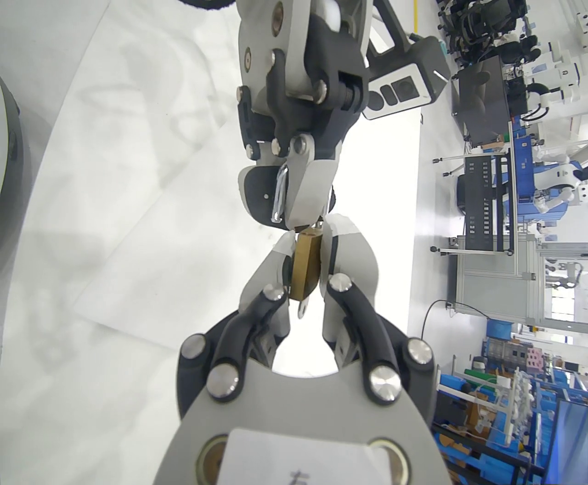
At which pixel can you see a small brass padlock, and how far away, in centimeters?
(305, 271), 10.7 centimeters

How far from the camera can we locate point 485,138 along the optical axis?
368.2cm

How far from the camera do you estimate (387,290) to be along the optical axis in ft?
1.450

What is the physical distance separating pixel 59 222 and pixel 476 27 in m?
4.741

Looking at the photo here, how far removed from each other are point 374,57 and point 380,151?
296mm

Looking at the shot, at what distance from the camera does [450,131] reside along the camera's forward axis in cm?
315.4

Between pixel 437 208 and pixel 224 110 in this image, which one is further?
pixel 437 208

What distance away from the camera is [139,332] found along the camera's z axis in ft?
0.599

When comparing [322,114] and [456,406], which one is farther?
[456,406]

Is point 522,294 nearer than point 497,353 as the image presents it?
Yes

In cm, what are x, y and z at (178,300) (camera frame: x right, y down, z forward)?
(-11.1, 6.4, 20.3)

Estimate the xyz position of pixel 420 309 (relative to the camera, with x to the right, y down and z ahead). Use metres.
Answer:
(1.250, 0.768, 2.179)

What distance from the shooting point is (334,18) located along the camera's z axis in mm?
80

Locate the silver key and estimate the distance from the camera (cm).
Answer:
[279,198], 11.9 cm

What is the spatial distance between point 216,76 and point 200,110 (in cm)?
4.5

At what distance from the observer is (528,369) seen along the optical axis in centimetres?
342.0

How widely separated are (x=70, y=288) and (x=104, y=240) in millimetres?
43

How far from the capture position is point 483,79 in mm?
3110

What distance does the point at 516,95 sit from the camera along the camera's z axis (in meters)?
2.945
